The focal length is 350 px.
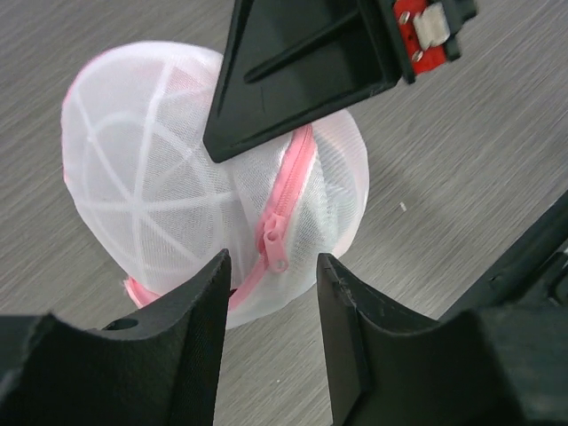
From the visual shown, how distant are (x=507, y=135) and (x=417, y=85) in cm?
10.2

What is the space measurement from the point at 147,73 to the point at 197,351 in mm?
127

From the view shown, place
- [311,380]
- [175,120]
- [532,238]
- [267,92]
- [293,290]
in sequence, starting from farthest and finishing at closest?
1. [532,238]
2. [311,380]
3. [293,290]
4. [175,120]
5. [267,92]

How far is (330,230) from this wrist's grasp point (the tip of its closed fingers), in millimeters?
32

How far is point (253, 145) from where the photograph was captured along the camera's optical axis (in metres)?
0.137

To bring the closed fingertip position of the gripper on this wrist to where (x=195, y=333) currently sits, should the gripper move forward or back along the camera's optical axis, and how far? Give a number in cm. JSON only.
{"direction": "back", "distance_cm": 6.8}

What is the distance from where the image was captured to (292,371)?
303 millimetres

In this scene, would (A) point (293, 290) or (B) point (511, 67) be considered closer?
(A) point (293, 290)

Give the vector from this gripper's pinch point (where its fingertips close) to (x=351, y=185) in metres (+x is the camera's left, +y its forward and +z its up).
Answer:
(-0.037, 0.025, 0.033)

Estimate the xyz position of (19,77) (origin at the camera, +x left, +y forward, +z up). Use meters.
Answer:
(0.250, 0.326, 0.130)

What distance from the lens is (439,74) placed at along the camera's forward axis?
0.350m

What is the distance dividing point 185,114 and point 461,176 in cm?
28.4

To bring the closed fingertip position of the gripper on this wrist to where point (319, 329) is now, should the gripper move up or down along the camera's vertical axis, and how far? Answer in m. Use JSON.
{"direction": "down", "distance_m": 0.084}

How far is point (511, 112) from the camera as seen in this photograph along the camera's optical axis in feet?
1.142

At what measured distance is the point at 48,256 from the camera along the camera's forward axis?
1.000 ft

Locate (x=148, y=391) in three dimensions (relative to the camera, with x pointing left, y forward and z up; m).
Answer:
(0.023, 0.058, -0.030)

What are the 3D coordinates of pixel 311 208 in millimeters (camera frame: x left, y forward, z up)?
(-11, 148, 3)

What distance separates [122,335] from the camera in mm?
64

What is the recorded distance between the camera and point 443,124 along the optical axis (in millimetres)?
342

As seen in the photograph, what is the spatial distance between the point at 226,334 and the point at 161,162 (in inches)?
7.67

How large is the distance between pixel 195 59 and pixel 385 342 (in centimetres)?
13.6

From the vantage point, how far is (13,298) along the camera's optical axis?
298 millimetres

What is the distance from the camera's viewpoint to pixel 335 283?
0.103m

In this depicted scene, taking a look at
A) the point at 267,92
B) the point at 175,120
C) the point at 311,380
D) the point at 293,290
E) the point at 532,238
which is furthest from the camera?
the point at 532,238

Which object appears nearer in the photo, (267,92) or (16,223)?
(267,92)
